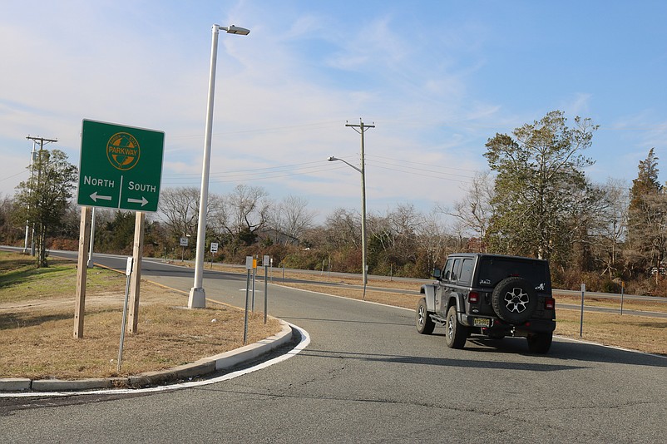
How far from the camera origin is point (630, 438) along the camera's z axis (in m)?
5.88

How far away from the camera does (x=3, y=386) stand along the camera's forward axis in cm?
686

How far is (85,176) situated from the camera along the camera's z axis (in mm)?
10938

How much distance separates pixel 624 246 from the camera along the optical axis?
58.4 meters

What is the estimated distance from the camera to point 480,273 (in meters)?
11.6

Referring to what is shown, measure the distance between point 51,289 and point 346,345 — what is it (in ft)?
93.0

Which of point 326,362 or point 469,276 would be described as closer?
point 326,362

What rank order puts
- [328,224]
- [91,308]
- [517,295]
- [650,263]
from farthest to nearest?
[328,224], [650,263], [91,308], [517,295]

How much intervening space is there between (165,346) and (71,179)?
46.9 meters

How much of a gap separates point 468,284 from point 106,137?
7376 mm

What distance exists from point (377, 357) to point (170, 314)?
653 cm

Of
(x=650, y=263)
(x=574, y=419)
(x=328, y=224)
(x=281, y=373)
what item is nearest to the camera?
(x=574, y=419)

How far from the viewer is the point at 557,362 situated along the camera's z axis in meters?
10.7

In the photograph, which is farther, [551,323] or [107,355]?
[551,323]

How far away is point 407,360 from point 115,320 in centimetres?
779

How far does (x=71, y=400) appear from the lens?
658 cm

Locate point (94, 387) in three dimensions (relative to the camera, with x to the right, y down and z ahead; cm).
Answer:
(-282, 195, 718)

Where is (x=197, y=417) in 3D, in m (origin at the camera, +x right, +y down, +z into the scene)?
(-1.36, 1.95, 6.06)

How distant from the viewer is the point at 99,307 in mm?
19750

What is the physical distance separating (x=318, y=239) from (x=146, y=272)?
37.7m

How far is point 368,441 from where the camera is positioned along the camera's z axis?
17.9 ft

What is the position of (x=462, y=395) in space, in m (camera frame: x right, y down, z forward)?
(1.60, 2.14, 7.52)

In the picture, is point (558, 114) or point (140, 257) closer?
point (140, 257)
